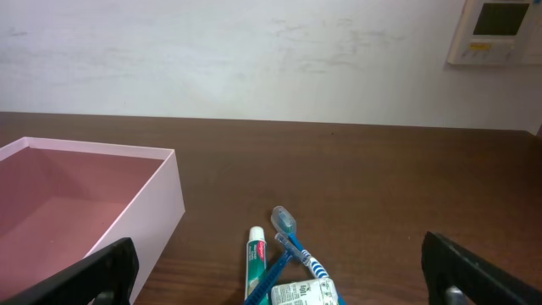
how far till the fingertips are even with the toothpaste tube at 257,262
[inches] 5.0
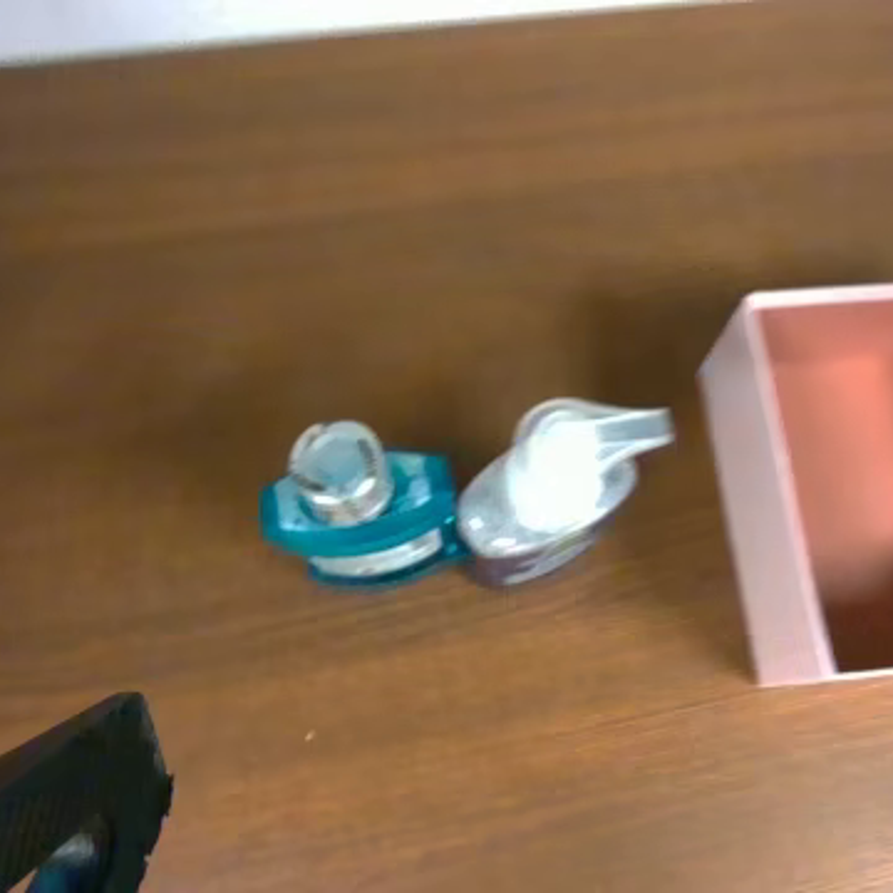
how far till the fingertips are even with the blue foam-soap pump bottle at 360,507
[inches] 7.0
